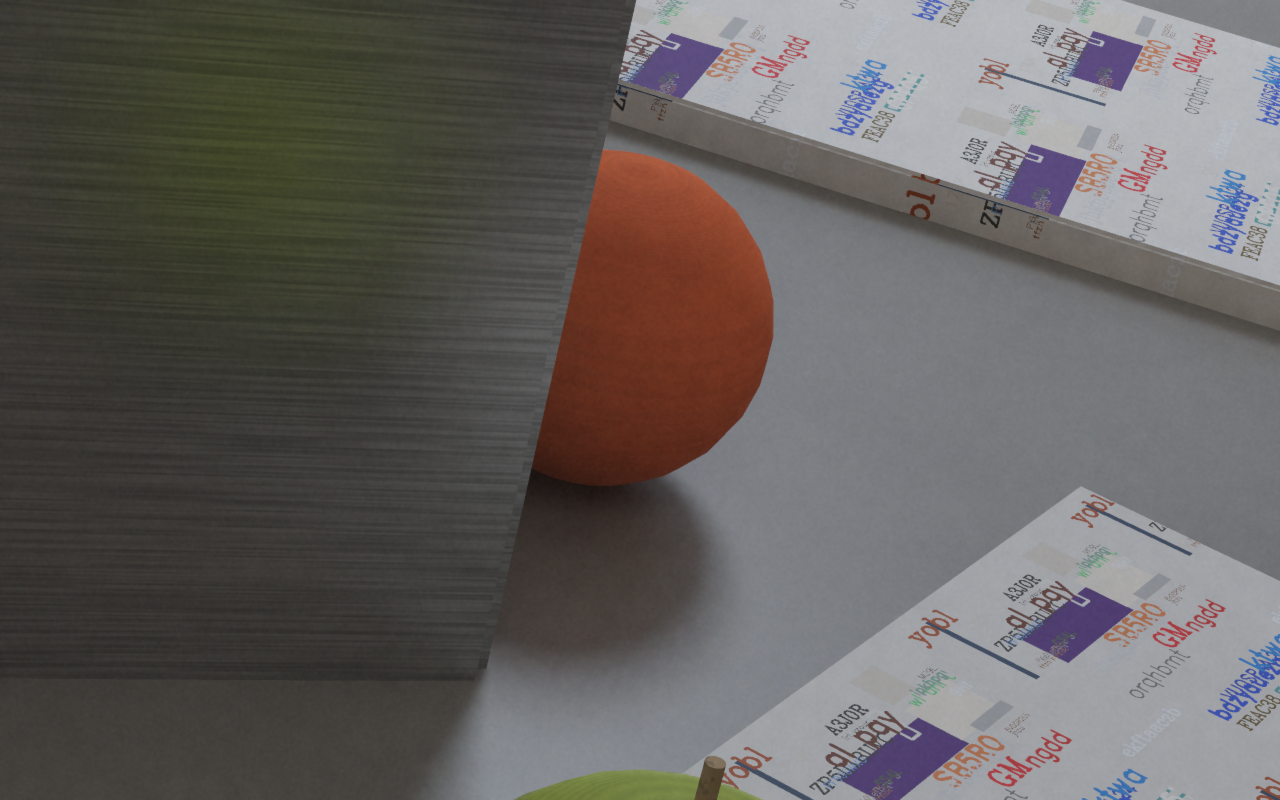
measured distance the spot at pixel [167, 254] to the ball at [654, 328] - 106 mm
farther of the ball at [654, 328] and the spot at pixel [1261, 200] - The spot at pixel [1261, 200]
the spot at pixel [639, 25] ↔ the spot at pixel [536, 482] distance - 200 mm
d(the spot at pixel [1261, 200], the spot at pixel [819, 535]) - 198 mm
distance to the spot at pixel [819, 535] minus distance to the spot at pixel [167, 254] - 116 mm
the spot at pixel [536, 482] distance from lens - 578 mm
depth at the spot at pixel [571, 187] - 480 mm
